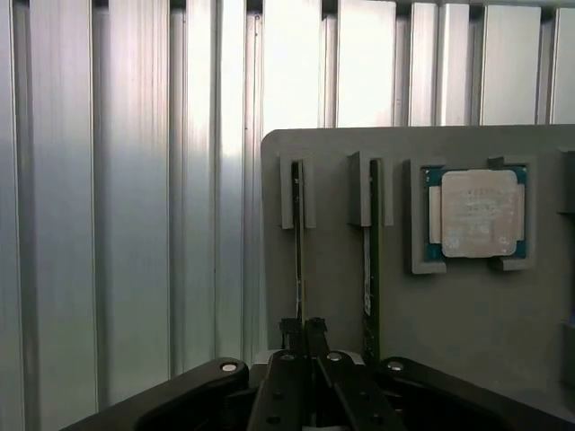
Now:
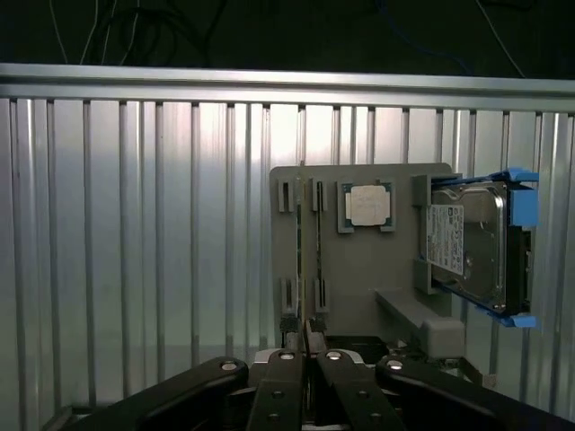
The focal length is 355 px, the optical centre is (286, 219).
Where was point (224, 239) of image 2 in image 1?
[166, 283]
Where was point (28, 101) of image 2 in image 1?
out of view
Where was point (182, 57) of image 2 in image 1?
hidden
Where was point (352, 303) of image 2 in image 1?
hidden
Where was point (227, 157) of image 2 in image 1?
[173, 111]
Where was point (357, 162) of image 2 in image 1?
[445, 122]
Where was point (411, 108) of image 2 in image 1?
[559, 7]
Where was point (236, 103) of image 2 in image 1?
out of view
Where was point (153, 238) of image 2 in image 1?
[17, 282]
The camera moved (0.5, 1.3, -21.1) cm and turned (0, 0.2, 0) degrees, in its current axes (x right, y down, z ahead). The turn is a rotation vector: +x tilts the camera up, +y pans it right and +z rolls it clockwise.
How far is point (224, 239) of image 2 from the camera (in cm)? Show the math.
Same point in image 1: (166, 283)
Lens distortion: small
With the camera's turn undone = (166, 283) rotated by (0, -0.2, 0) degrees = (165, 283)
Shift in x = 165 − 224 = -59 px
Pixels from centre = 165 − 286 = -121 px
Depth = (focal length × move right − pixels from centre × move ahead) ÷ shift = (355 × 0.5 − (-121) × (-21.1)) ÷ (-59) = (177.5 − 2553.1) ÷ (-59) = -2375.6 ÷ (-59) = 40.3 cm
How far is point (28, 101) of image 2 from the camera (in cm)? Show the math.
Same point in image 1: out of view, so can't triangulate
Depth by eye ≈ 38.5 cm
